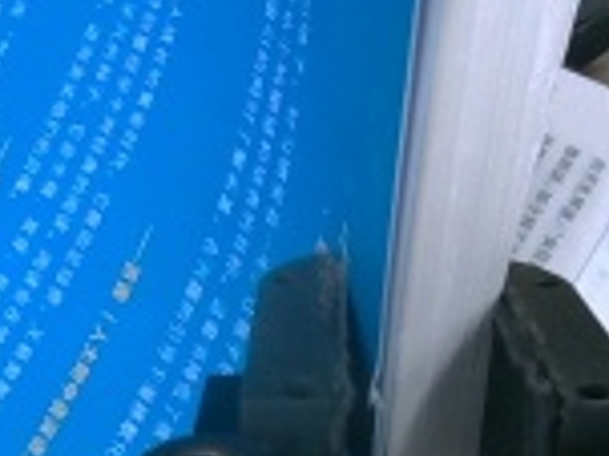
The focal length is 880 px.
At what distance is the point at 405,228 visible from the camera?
0.280ft

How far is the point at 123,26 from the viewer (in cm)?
21.7

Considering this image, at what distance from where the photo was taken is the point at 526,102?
0.085 metres

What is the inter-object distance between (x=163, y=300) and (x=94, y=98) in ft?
0.174

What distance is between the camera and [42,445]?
204 mm

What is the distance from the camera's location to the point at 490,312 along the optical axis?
0.309ft

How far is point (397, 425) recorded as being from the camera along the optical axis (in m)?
0.091

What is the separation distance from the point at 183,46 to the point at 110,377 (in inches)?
3.13

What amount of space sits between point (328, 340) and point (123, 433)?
0.125 metres

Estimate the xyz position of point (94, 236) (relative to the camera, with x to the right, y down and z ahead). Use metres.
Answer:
(-0.050, 0.002, 0.210)

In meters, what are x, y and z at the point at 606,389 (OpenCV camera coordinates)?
(0.026, 0.014, 0.075)

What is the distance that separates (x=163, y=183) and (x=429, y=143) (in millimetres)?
133

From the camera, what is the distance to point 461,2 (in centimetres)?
7.6

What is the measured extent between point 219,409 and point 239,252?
0.367 feet

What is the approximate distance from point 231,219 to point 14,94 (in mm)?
68

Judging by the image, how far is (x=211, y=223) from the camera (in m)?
0.201

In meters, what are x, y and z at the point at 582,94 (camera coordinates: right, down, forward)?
(0.063, -0.030, 0.199)

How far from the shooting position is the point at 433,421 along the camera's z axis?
0.094m
